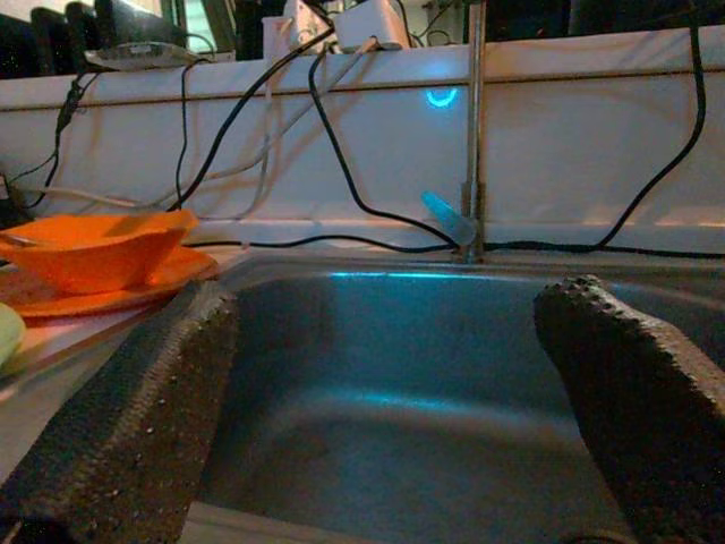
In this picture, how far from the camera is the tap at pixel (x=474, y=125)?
47.4 cm
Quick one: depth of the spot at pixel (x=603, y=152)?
49.1 cm
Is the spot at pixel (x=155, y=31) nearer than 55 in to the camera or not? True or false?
True
